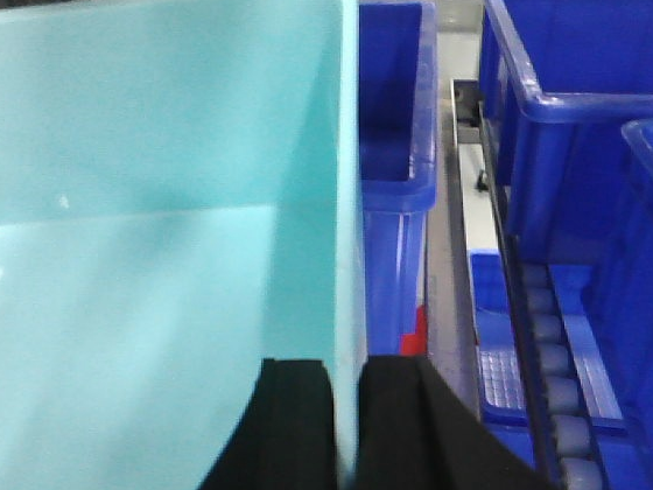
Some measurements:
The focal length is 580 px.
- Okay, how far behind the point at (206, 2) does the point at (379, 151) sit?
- 56.2 cm
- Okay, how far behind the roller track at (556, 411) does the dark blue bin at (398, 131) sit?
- 33.4 cm
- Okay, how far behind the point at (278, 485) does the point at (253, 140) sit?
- 14.0 cm
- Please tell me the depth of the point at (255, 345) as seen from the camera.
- 20.3 cm
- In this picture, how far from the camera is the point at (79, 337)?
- 21.3 cm
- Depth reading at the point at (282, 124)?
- 21.1 cm
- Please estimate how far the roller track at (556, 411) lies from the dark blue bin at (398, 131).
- 44.1 cm
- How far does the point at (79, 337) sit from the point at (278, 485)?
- 15.9 cm
